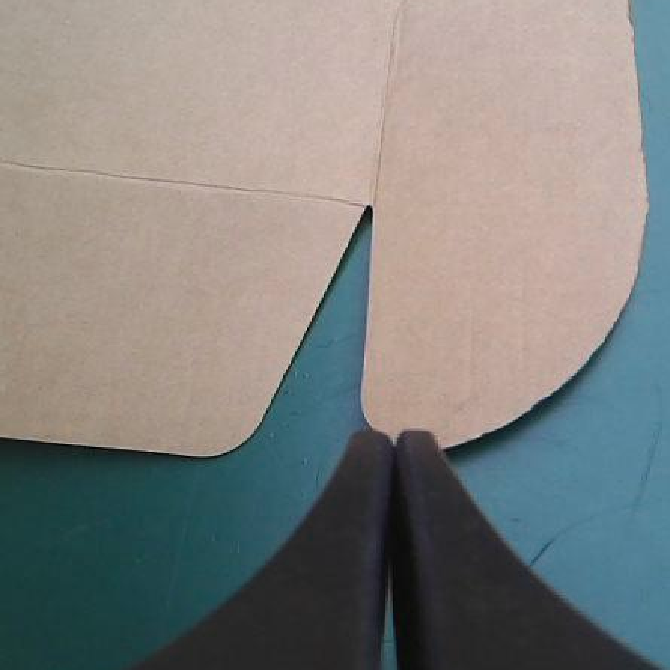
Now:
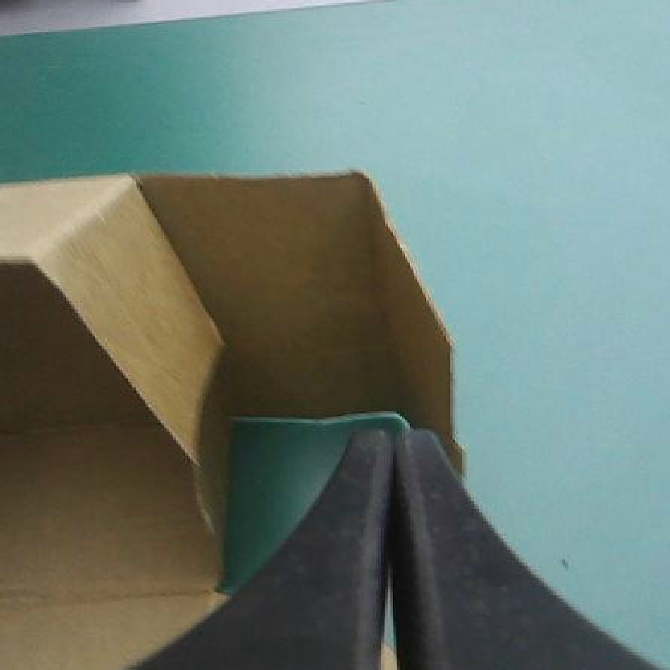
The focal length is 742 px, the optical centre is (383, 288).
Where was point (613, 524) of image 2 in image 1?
out of view
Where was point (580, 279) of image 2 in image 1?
out of view
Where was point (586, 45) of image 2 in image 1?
out of view
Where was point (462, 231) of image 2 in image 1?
out of view
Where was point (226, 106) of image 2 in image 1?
out of view
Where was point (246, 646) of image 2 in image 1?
on the gripper
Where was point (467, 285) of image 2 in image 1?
out of view
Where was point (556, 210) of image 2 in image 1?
out of view
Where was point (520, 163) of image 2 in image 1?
out of view
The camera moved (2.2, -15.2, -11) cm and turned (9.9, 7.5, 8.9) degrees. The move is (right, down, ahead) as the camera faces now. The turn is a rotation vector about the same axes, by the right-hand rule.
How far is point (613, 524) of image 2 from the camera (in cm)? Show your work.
Match in image 1: out of view, so can't triangulate
Depth by eye: about 40.9 cm
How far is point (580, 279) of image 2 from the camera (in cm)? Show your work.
Match in image 1: out of view, so can't triangulate
Depth by eye: about 50.3 cm
